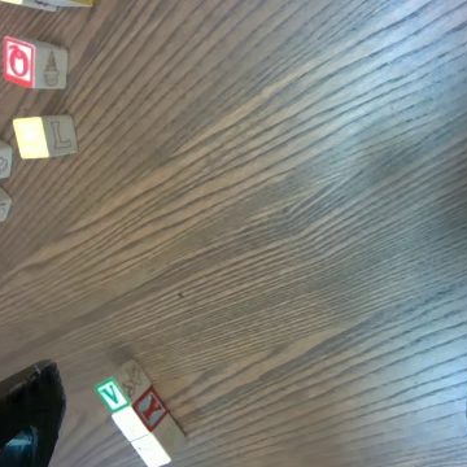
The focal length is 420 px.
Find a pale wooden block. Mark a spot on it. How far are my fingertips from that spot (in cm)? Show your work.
Where the fingertips would meet: pixel (262, 386), depth: about 9.5 cm
Pale wooden block: pixel (35, 69), depth: about 29.7 cm
Forward = object depth - fingertip depth = 29.7 - 9.5 = 20.2 cm
Right of the fingertips: about -16.2 cm
Down from the fingertips: about -15.0 cm
Distance = sqrt(forward^2 + right^2 + down^2) = sqrt(20.2^2 + (-16.2)^2 + (-15.0)^2) = 29.9 cm
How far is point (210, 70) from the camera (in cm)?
27.8
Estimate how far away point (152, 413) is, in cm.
37.5
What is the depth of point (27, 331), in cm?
43.9
